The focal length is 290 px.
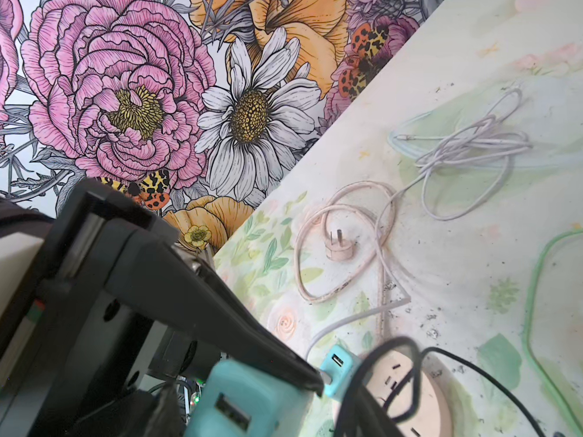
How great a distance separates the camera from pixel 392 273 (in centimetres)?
35.0

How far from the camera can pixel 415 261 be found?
361 millimetres

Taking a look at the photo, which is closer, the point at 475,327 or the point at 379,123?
the point at 475,327

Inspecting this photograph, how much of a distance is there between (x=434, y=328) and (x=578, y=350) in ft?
0.327

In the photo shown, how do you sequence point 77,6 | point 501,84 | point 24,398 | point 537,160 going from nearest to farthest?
point 24,398 → point 537,160 → point 501,84 → point 77,6

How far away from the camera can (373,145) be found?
1.730ft

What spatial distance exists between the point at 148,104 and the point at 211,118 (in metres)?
0.123

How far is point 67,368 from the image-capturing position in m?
0.081

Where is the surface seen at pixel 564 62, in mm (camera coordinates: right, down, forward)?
(319, -172, 390)

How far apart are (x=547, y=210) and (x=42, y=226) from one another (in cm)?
40.1

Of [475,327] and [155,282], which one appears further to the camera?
[475,327]

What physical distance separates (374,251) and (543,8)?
1.307ft

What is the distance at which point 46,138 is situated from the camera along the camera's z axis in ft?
1.670

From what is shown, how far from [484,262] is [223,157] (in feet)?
1.678

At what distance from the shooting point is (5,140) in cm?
48.6

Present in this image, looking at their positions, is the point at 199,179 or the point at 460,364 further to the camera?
the point at 199,179

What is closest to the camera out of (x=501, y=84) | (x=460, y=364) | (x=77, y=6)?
(x=460, y=364)

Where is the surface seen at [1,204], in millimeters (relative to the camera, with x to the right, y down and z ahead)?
(-129, -6, 118)

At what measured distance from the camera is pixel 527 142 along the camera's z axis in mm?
355

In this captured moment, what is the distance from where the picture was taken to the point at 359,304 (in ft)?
1.234

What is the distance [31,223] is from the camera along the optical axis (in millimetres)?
115

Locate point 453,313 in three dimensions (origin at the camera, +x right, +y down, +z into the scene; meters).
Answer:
(0.159, 0.090, 0.305)

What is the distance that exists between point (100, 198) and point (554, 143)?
426mm
